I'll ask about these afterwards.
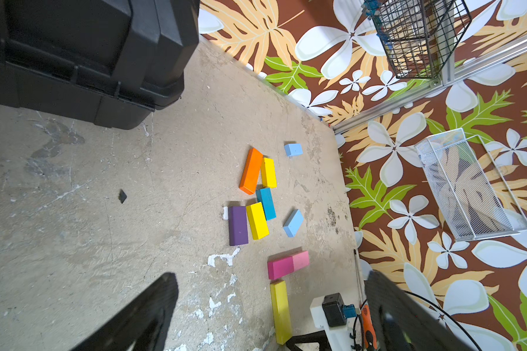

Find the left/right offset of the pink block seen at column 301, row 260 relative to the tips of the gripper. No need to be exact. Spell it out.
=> fifty-seven millimetres to the right
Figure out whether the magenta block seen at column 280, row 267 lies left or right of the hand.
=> right
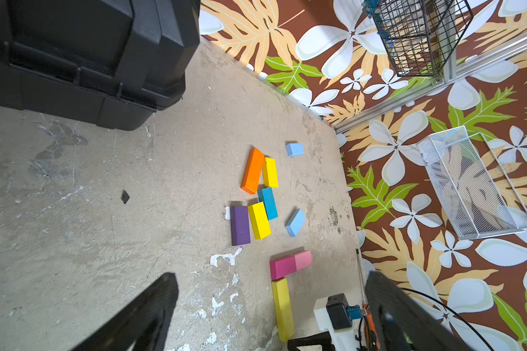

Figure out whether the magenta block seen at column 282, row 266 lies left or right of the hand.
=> right
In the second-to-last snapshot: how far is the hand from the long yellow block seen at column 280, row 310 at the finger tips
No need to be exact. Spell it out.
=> three hundred fifteen millimetres
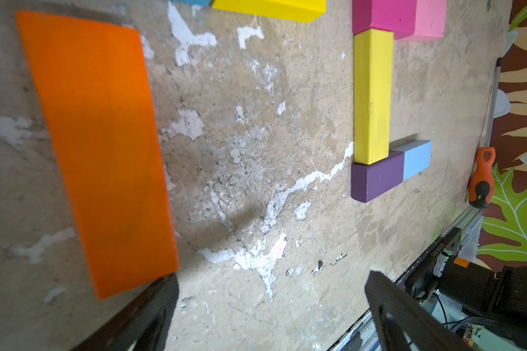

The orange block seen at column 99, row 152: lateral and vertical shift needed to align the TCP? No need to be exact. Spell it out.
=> fifty-nine millimetres to the left and sixty-four millimetres up
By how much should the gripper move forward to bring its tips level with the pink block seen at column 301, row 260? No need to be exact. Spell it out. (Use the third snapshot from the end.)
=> two hundred forty millimetres
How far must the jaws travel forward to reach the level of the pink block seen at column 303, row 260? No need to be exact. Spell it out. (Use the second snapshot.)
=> two hundred thirty-nine millimetres
